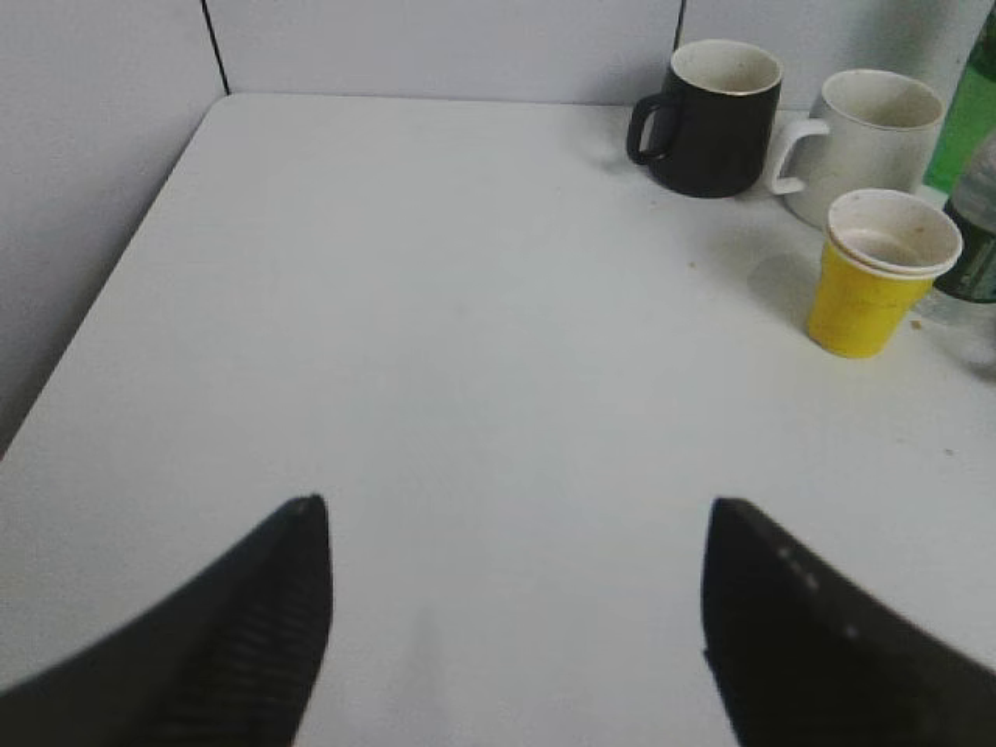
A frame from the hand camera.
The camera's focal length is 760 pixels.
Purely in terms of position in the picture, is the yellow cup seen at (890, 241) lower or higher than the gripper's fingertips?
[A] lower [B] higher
B
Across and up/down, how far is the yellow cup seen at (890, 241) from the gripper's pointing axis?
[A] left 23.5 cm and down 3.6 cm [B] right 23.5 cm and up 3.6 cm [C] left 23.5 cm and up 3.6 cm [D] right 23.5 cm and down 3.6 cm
D
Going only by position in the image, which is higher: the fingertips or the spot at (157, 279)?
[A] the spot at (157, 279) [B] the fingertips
A
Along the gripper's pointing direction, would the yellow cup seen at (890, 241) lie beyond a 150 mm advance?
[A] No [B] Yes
B
